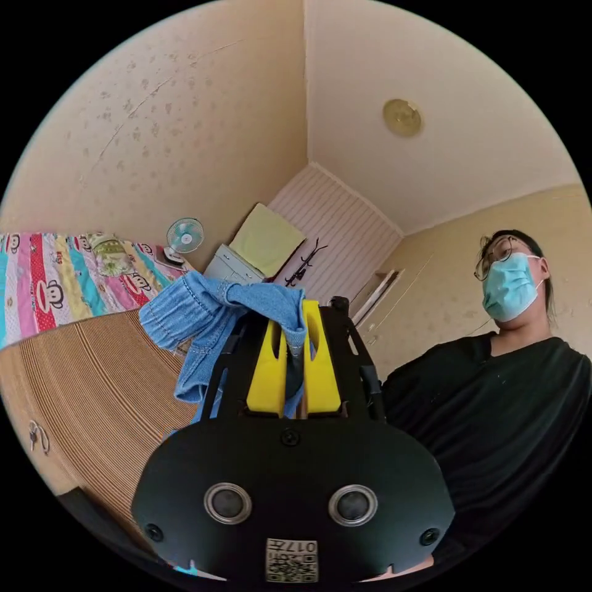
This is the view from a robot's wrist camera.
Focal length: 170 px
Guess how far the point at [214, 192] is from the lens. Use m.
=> It's about 1.68 m away.
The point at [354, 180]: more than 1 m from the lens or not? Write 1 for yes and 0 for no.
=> 1
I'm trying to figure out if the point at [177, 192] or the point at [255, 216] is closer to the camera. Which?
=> It's the point at [177, 192].
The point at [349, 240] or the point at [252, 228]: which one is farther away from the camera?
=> The point at [349, 240] is the farther one.
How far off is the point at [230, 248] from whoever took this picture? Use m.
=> 2.76 m.
